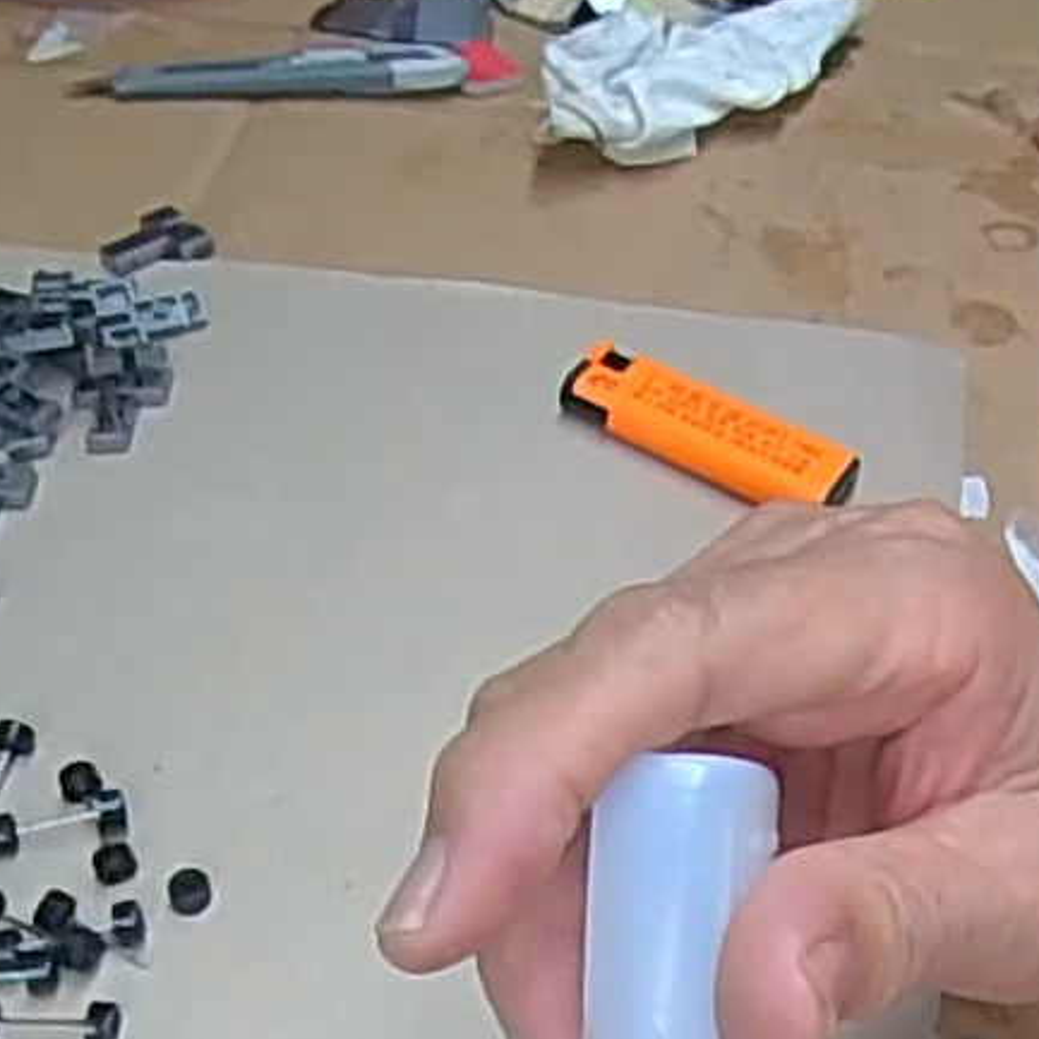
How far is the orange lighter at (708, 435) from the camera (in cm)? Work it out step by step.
Endpoints: (568, 370), (850, 499)
Physical span ≈ 8.3 cm
Span in the image = sqrt((850 - 568)^2 + (499 - 370)^2) = 310 px
Focal length ≈ 1560 px
Depth = focal length * physical span / span in the image = 1560 * 8.3 / 310 = 41.8 cm
